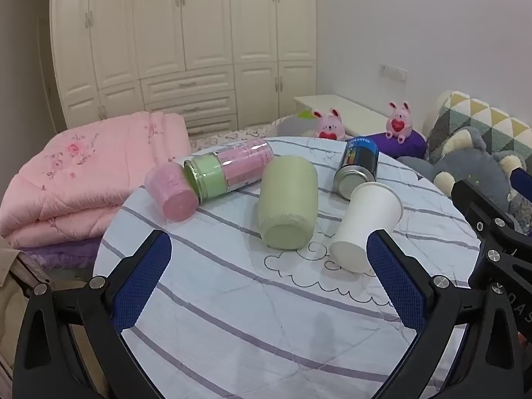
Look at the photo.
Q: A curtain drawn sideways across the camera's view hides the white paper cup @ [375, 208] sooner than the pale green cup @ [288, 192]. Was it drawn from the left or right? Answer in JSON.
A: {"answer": "right"}
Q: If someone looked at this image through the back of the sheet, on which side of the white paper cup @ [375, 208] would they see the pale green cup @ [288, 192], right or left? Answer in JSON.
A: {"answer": "right"}
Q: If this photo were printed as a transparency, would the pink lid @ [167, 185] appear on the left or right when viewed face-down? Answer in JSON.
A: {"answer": "right"}
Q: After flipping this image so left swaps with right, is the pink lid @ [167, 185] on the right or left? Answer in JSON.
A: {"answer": "right"}
